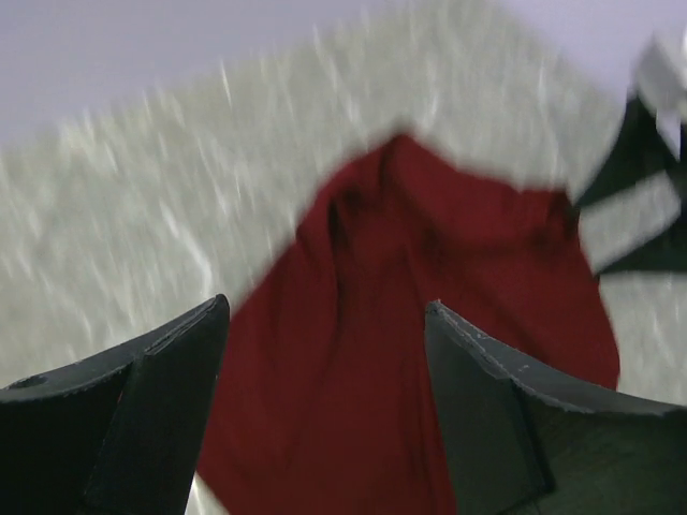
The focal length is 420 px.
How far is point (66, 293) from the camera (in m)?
0.412
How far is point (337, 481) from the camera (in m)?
0.364
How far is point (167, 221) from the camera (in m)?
0.461
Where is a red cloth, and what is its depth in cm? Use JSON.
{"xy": [323, 428], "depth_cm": 38.1}
